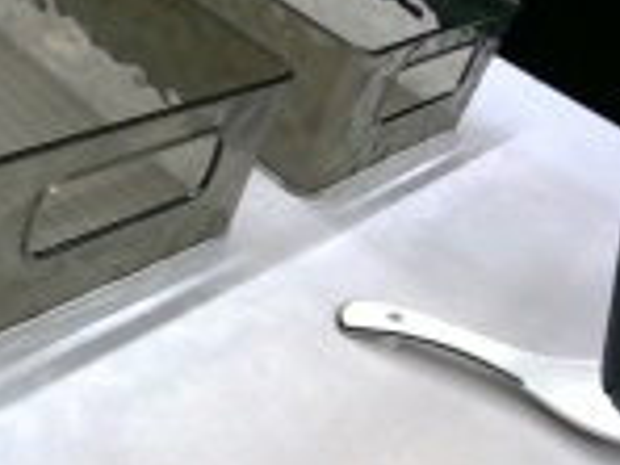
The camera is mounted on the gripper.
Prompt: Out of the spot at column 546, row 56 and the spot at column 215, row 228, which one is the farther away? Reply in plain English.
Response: Of the spot at column 546, row 56 and the spot at column 215, row 228, the one sitting further away is the spot at column 546, row 56.

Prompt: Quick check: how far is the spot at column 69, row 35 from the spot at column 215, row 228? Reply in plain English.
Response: The actual distance between the spot at column 69, row 35 and the spot at column 215, row 228 is close to 12.4 cm.

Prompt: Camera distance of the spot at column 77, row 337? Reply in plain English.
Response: From where the picture was taken, the spot at column 77, row 337 is about 29.9 cm away.

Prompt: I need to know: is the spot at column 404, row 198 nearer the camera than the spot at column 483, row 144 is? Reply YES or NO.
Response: YES

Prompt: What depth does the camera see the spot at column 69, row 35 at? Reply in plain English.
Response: The spot at column 69, row 35 is at a depth of 40.8 cm.

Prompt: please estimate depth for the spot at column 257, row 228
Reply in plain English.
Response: Along the camera's viewing axis, the spot at column 257, row 228 is 38.3 cm out.

